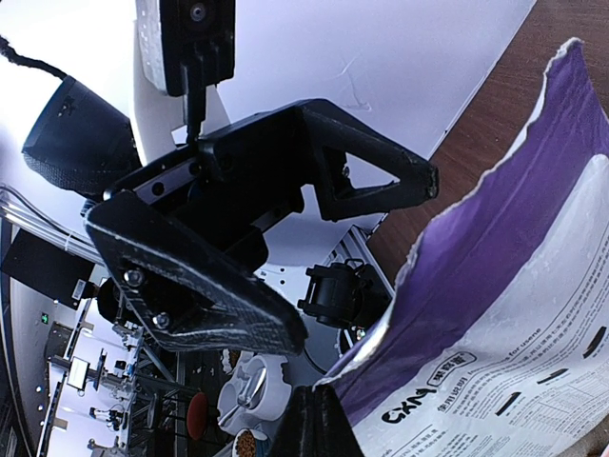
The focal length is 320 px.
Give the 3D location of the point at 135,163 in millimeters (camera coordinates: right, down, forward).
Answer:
(-106, -38, 175)

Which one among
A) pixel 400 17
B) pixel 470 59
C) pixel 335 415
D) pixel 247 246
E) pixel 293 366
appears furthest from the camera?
pixel 293 366

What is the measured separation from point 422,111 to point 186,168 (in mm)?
561

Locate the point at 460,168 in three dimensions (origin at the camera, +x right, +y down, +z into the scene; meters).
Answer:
(0.250, -0.094, 0.490)

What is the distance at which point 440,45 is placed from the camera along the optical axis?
514 mm

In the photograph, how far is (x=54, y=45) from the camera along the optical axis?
0.35 meters

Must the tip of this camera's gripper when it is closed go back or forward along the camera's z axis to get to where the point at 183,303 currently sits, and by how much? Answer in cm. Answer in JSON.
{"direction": "forward", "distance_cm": 2.3}

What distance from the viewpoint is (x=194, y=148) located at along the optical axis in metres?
0.14

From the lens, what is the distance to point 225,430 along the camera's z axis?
664 mm

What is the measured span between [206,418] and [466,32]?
91.84 inches

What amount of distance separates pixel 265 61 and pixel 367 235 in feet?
1.27

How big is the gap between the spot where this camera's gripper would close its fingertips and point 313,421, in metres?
0.02

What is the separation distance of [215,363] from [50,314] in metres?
2.25

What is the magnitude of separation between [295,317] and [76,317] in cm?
430.4

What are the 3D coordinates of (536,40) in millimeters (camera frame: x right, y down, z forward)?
(406, -332, 411)

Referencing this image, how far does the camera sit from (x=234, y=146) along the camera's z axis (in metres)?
0.14

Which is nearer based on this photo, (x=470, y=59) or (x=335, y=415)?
(x=335, y=415)

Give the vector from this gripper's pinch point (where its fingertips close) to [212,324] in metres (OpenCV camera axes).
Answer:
(-0.034, -0.022, 0.010)

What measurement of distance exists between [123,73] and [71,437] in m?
3.50

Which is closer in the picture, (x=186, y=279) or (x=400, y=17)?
(x=186, y=279)

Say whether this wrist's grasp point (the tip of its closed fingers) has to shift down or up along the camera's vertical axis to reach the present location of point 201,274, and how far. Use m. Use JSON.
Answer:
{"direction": "up", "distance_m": 0.042}

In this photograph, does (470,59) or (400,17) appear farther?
(470,59)

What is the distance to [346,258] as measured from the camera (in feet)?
2.17

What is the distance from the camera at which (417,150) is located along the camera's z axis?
614mm

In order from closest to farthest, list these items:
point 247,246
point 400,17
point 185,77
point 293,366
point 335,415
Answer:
point 335,415 → point 185,77 → point 247,246 → point 400,17 → point 293,366

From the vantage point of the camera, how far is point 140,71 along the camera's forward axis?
0.11 m

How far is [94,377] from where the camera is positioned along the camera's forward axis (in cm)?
251.4
